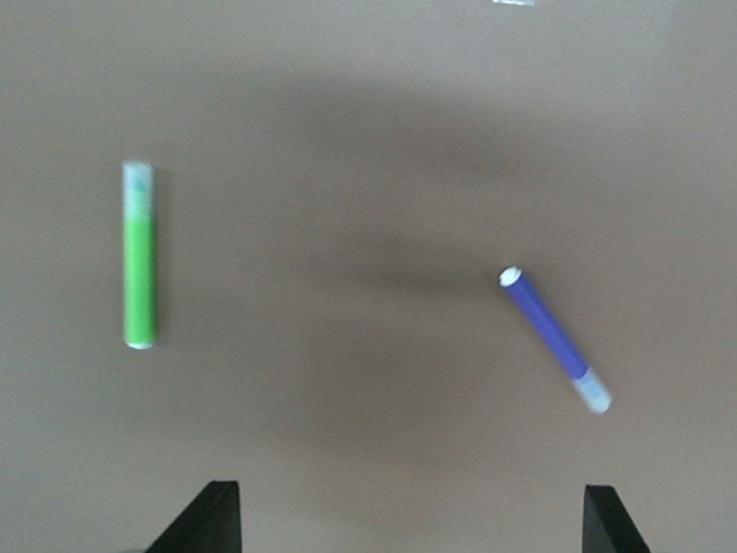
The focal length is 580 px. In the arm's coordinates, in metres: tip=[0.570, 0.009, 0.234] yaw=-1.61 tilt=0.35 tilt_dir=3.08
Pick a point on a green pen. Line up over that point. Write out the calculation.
Green pen: pixel (138, 174)
Going straight down, the gripper lands at: (436, 220)
Gap right in the image ≈ -0.186 m
Gap up in the image ≈ 0.034 m
Image right, in the arm's axes = (cos(yaw), sin(yaw)) = (cos(-1.61), sin(-1.61)) = (-0.039, -0.999)
Image up, in the arm's axes = (-sin(yaw), cos(yaw)) = (0.999, -0.039)
Move = gap right × image right + gap up × image up = -0.186 × (-0.039, -0.999) + 0.034 × (0.999, -0.039) = (0.041, 0.184) m
Goal = tip + move = (0.570, 0.009) + (0.041, 0.184) = (0.611, 0.193) m
Distance to move = √(0.041² + 0.184²) = 0.189 m
Lined up already (within 0.02 m)? 0.189 ≥ 0.02, so no
